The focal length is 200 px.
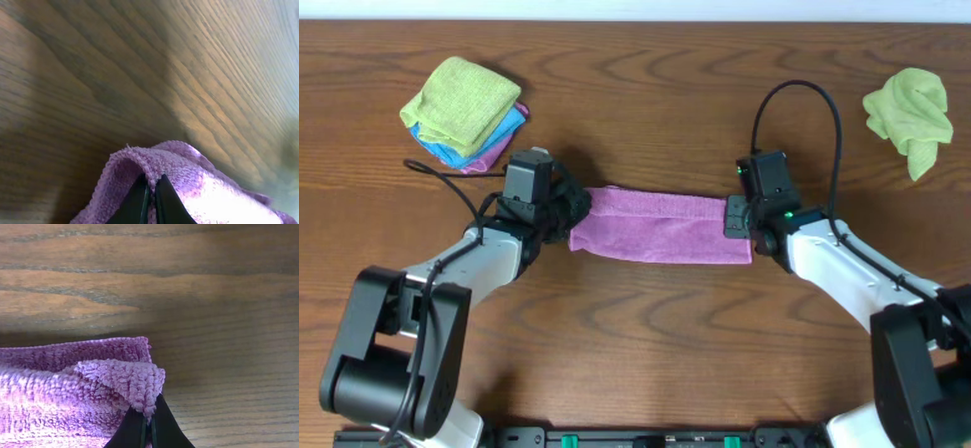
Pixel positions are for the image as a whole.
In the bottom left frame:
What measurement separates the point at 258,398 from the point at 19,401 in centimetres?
14.1

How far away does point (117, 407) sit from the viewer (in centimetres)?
11.0

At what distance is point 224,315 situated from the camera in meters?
0.127

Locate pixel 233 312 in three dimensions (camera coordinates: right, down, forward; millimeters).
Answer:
(52, -15, 127)

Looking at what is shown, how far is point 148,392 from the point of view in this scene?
85mm

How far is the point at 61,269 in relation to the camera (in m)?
0.129

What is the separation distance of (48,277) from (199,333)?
10.3 cm

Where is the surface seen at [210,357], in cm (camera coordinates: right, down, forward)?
(3.8, 1.3, 12.6)

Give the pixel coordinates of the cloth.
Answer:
(122, 379)

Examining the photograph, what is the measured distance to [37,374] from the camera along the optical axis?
0.113 meters

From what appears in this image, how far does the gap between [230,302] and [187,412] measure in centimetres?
7.3

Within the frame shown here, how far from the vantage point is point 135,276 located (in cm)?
12.8

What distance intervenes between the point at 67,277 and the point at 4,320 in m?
0.049

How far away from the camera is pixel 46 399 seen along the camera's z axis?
0.361ft

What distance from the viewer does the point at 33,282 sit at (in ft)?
0.421
